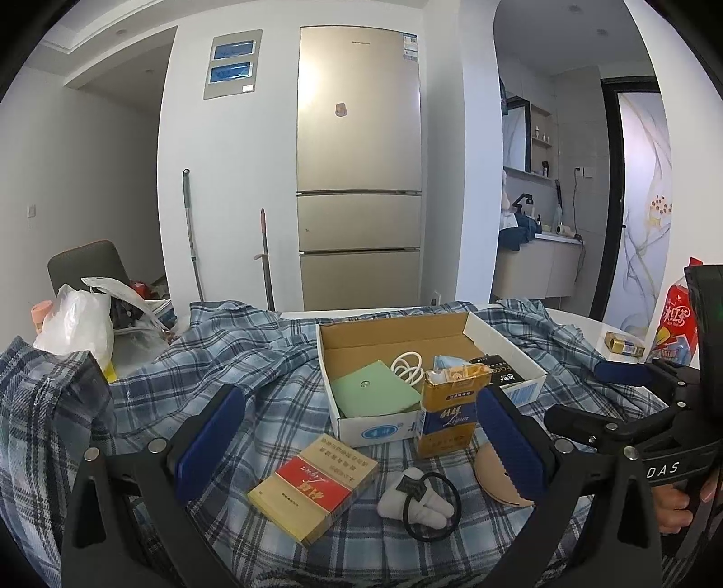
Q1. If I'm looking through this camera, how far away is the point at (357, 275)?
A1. Depth: 1.186m.

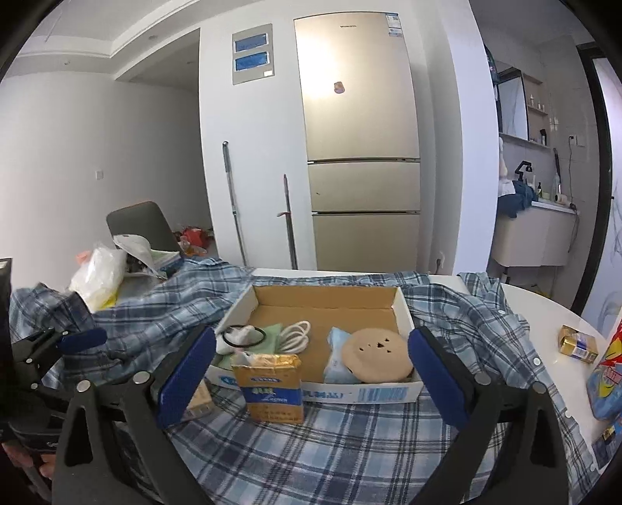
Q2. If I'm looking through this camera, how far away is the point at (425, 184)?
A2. Depth: 1.445m.

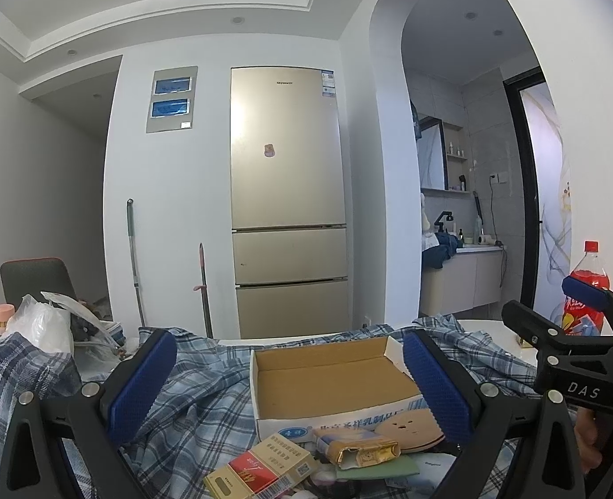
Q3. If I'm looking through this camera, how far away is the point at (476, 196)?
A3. Depth: 2.025m.

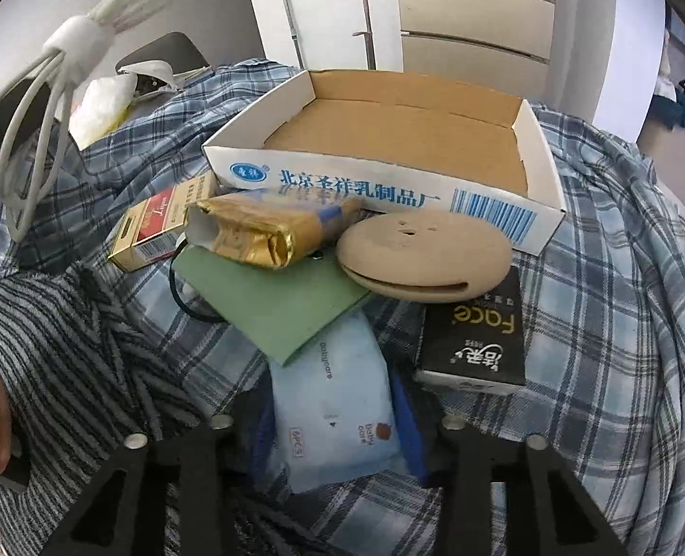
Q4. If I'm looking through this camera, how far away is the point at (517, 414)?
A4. Depth: 0.107m.

